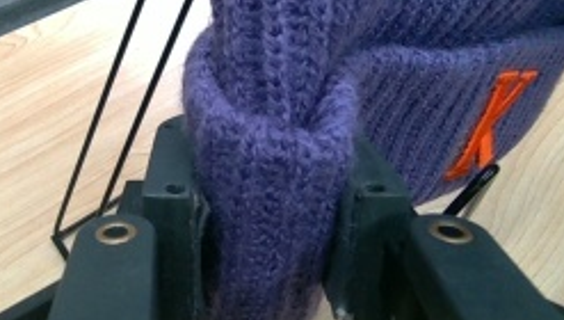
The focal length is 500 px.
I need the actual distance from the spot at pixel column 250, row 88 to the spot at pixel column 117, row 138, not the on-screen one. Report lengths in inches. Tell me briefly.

I'd say 11.8 inches.

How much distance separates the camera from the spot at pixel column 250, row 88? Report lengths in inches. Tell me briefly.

Somewhere near 2.9 inches.

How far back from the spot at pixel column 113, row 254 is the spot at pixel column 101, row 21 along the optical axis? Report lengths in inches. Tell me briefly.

It's 14.0 inches farther away.

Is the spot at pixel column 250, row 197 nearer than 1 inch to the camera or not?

nope

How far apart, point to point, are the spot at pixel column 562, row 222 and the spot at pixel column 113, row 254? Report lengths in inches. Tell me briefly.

Just about 14.3 inches.

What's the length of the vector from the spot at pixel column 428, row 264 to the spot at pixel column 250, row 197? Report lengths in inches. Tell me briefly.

Approximately 1.0 inches.

